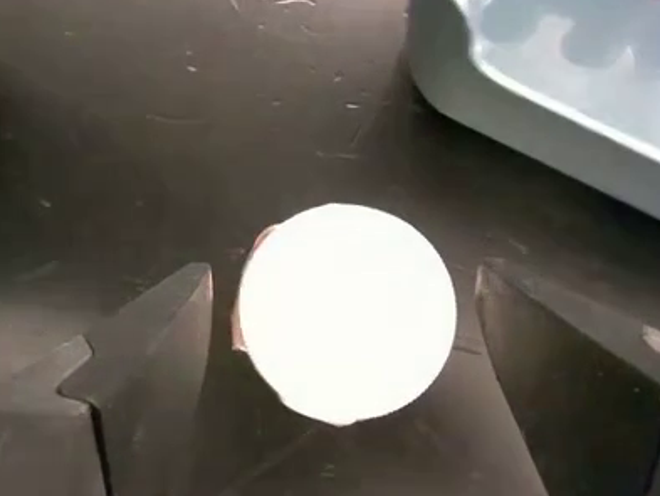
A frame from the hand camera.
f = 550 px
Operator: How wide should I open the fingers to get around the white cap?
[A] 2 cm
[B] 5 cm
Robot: B
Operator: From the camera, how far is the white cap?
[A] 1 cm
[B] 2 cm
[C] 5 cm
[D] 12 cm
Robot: D
